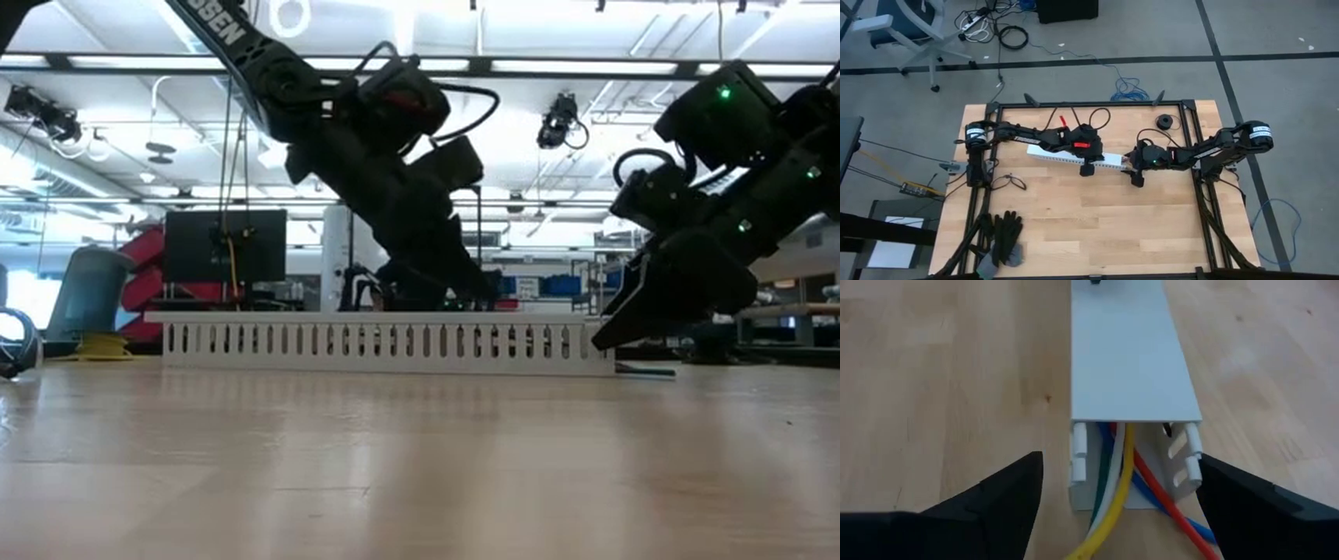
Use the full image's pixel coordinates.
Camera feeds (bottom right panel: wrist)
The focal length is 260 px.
Question: Figure out the three-component gripper-frame offset to the plain white slotted channel at column 1132, row 358. A rough figure will do.
Answer: right: 1cm, up: 4cm and forward: 2cm

